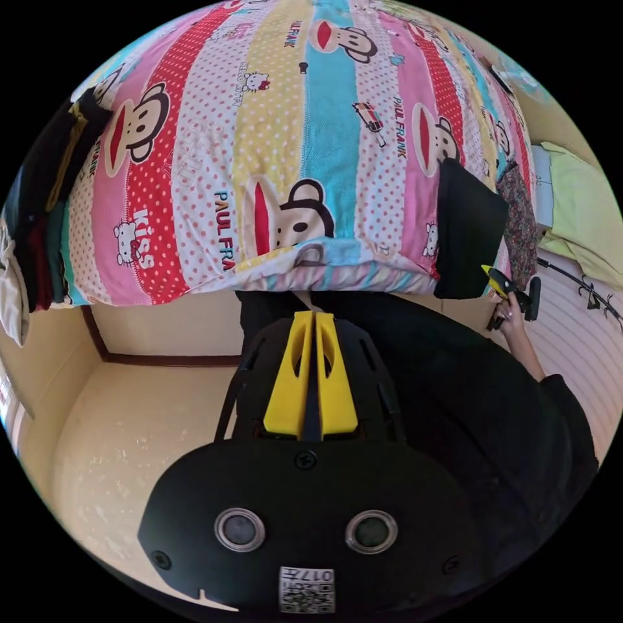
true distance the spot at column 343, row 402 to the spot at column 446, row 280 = 428 millimetres
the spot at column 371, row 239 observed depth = 307 millimetres
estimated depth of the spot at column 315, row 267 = 305 millimetres
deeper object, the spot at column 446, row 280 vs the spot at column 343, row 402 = the spot at column 446, row 280
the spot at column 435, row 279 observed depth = 374 millimetres
